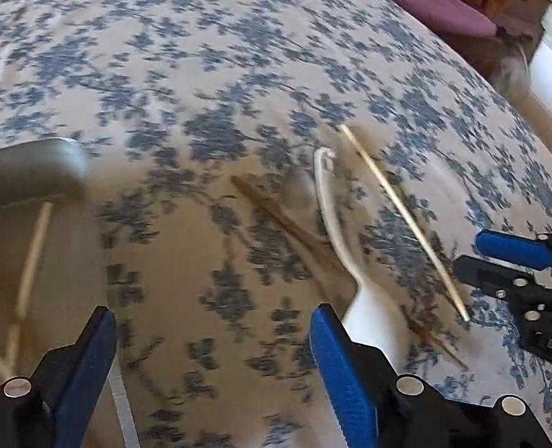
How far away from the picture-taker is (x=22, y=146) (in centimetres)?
19.3

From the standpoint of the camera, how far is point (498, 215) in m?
0.311

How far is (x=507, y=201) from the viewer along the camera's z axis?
1.069 ft

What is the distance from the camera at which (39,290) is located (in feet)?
0.638

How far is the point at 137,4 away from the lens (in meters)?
0.427

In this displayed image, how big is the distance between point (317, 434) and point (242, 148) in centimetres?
21.2

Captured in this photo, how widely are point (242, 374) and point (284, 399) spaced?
0.027 metres

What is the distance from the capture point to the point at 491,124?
0.402 meters

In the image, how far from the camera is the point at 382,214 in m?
0.282

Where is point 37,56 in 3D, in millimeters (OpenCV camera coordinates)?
(-258, -189, 331)

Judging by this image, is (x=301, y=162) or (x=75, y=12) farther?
(x=75, y=12)

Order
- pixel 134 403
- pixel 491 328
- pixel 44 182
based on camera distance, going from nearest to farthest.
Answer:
1. pixel 134 403
2. pixel 44 182
3. pixel 491 328

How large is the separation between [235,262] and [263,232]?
3.1 cm

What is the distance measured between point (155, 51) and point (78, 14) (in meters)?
0.163

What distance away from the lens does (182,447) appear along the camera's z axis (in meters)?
0.168

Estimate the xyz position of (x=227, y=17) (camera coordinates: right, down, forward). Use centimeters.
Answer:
(-5.3, -26.2, 42.9)

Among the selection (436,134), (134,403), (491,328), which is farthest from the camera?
(436,134)

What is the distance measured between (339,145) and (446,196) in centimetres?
10.5

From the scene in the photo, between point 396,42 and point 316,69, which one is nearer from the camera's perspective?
point 316,69

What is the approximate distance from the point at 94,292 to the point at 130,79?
218mm

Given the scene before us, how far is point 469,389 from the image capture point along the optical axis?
8.43 inches

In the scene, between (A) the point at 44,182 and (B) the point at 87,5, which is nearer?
(A) the point at 44,182

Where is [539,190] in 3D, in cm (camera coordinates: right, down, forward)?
(30.1, -3.5, 35.2)
